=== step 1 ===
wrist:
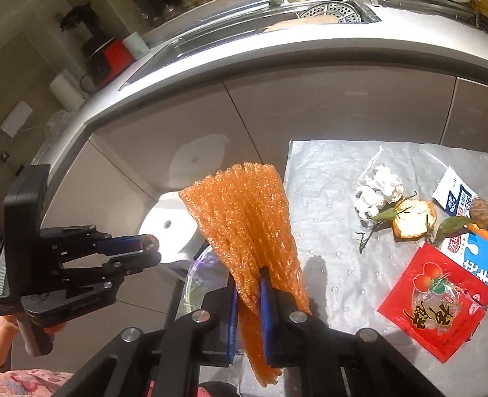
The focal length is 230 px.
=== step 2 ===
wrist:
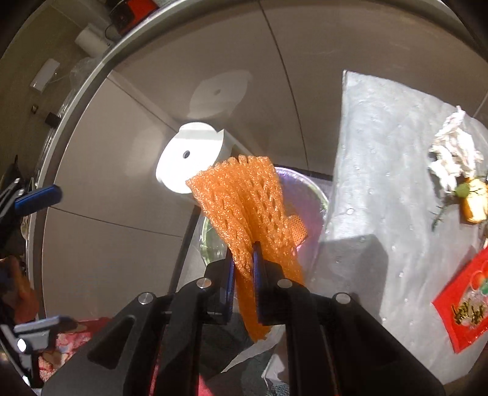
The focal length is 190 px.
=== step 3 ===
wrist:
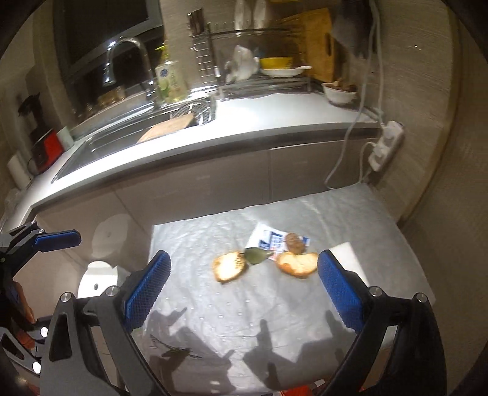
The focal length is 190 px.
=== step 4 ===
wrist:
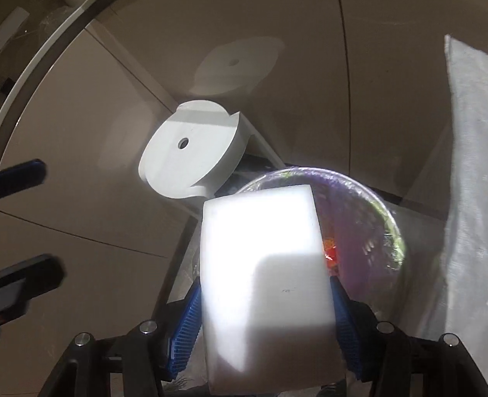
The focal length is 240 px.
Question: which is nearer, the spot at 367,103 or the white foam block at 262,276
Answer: the white foam block at 262,276

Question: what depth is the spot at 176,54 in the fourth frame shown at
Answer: About 46.0 centimeters.

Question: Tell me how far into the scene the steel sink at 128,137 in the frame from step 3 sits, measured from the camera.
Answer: 78.1 centimeters or so.

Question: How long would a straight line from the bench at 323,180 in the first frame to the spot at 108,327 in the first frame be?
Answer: They're about 88.5 centimeters apart.

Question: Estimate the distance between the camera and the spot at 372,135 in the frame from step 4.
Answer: Around 45.6 centimeters.

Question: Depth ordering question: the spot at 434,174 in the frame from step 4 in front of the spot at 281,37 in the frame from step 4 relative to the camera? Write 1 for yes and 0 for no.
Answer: 1

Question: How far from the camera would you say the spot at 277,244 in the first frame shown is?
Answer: Looks like 11.6 centimeters.

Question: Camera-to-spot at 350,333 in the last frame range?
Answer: Around 6.9 centimeters.

